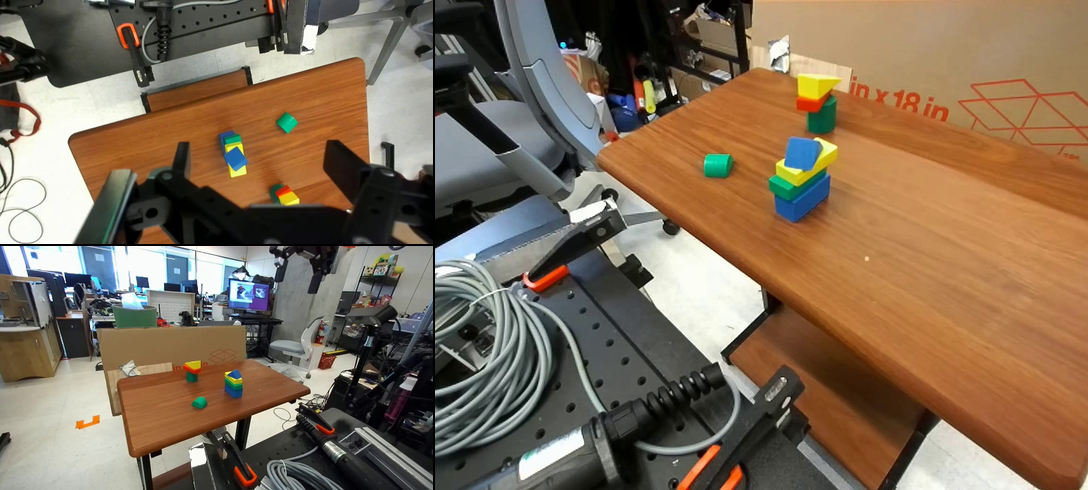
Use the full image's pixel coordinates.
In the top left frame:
The z-distance from the camera to the green half-round block at (287,122) is 50.5 cm.
The black workbench at (203,38) is at a depth of 46.0 cm.
Width-wise, the green half-round block at (287,122) comes in at 3.7 cm.
